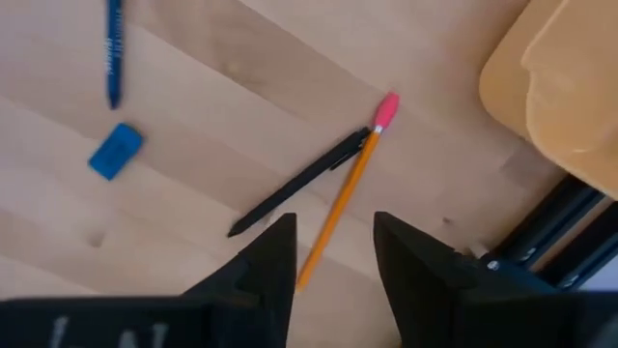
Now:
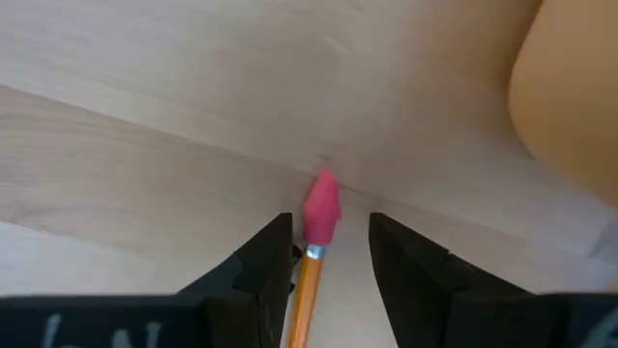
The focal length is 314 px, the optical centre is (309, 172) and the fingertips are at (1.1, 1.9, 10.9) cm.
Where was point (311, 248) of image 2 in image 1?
[377, 127]
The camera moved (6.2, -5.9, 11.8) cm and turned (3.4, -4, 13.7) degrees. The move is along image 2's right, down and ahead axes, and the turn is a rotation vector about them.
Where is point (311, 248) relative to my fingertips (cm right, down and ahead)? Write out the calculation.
Same point in image 1: (377, 127)
Lens distortion: small
Corrected for the turn = (377, 127) rotated by (-3.4, 4, -13.7) degrees = (389, 128)
Disparity in y = 128 - 248 = -120 px
Pixels from centre = 128 - 172 = -44 px
Depth = (focal length * move down - pixels from centre * move ahead) / disparity = (314 * (-5.9) - (-44) * 11.8) / (-120) = (-1852.6 - (-519.2)) / (-120) = -1333.4 / (-120) = 11.1 cm
Right of the camera = (x - centre x) * depth / focal length = (311 - 309) * 11.1 / 314 = 0.1 cm
Down from the camera = (y - centre y) * depth / focal length = (248 - 172) * 11.1 / 314 = 2.7 cm
From the fingertips = (right, down, depth) - fingertips = (0.1, 2.7, 11.1) - (1.1, 1.9, 10.9) = (-1.0, 0.8, 0.2) cm
Between the fingers? yes
